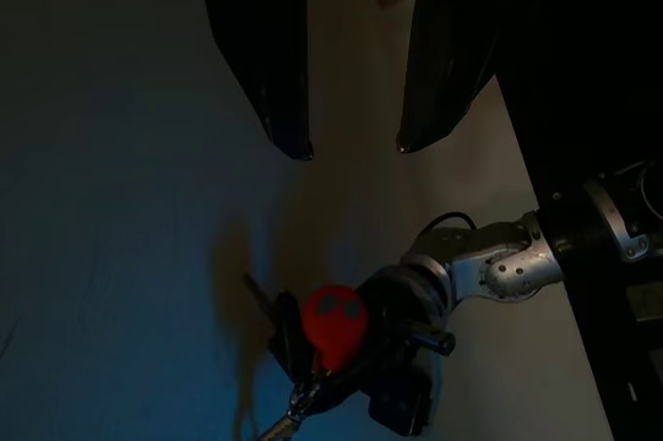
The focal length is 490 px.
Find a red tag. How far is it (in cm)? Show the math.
Location: (335, 319)
Edges: (319, 289), (355, 357)
Apparent size = sqrt((355 - 319)^2 + (357 - 289)^2) = 77 px
Actual size: about 4.3 cm
Distance from the camera = focal length * actual size / apparent size = 490 * 4.3 / 77 = 27.4 cm
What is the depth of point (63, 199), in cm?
21.8
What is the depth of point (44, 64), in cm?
23.1
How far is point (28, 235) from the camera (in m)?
0.20
